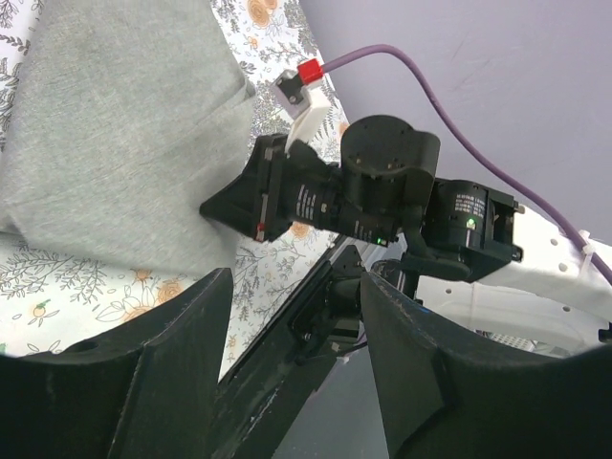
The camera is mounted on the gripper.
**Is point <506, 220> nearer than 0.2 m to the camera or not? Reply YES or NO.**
NO

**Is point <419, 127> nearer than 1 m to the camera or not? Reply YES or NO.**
YES

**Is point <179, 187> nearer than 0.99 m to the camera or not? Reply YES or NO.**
YES

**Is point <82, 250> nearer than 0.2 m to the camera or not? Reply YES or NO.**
NO

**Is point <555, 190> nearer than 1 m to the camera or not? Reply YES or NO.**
YES

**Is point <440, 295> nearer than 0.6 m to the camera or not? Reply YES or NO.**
YES

